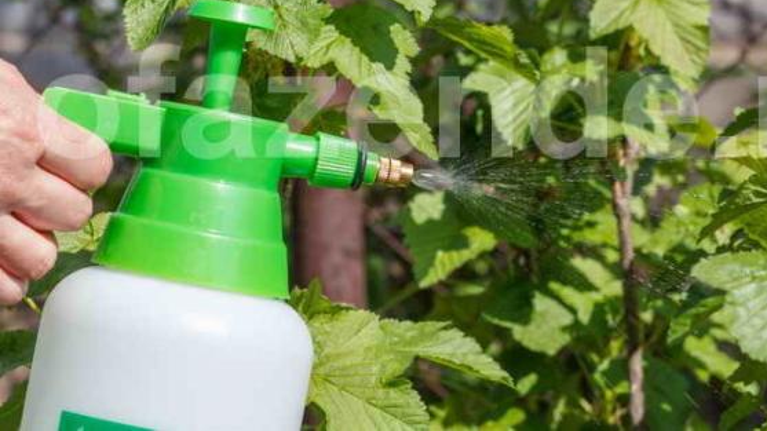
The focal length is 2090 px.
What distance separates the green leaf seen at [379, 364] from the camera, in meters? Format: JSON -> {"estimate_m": 1.096}
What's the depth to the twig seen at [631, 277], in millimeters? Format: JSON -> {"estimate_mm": 1310}
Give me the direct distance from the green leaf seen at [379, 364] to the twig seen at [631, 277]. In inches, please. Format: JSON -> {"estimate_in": 10.3}
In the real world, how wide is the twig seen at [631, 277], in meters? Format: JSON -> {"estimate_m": 0.009}
